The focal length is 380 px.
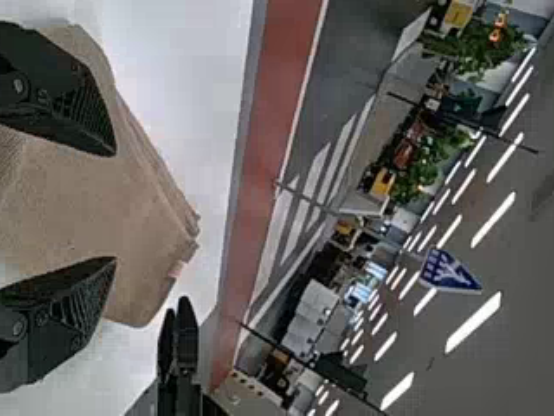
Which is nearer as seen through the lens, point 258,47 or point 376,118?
point 258,47

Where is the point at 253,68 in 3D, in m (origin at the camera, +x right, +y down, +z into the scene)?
(-0.145, -0.836, 2.236)

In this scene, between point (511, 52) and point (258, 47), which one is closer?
point (258, 47)

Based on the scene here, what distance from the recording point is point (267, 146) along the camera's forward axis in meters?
3.100

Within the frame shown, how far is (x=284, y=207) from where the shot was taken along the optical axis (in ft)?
15.004

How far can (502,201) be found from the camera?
6.472m

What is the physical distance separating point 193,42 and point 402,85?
7.296m

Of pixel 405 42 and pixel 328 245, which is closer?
pixel 405 42

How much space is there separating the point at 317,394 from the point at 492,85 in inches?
367.39

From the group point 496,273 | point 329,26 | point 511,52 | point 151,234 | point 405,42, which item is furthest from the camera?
point 511,52

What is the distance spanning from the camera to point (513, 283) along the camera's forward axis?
4.646m

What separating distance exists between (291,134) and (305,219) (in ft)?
8.737

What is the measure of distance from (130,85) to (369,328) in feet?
34.576

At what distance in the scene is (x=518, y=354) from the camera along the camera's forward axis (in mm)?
3766

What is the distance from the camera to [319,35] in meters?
2.973

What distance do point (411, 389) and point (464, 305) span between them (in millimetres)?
1488

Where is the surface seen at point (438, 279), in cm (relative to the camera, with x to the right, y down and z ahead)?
(130.9, 58.6, 316.0)

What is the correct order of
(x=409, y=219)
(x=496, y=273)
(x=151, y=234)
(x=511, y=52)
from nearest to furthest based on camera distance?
(x=151, y=234) < (x=496, y=273) < (x=511, y=52) < (x=409, y=219)

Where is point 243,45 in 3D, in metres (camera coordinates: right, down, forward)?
(-0.046, -0.216, 0.496)

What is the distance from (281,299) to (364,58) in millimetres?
5058

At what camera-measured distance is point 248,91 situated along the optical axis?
230.7 cm

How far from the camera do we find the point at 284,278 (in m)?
6.943

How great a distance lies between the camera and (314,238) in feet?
25.722
